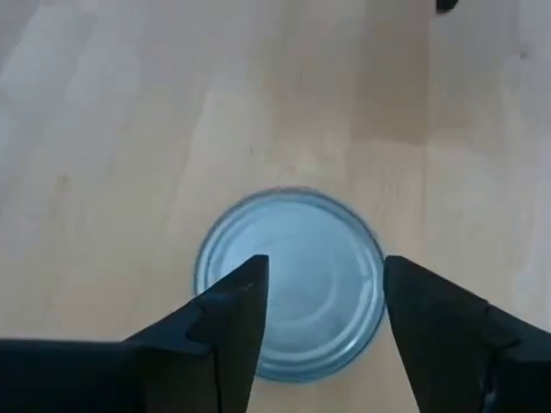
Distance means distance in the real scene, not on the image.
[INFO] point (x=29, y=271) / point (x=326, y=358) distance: 0.16 m
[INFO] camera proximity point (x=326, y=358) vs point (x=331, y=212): Point (x=326, y=358)
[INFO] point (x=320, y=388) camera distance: 0.18 m
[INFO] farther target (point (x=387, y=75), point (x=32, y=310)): Point (x=387, y=75)
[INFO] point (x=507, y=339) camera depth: 0.06 m
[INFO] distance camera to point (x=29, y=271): 0.20 m
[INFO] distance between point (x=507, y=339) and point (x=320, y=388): 0.13 m
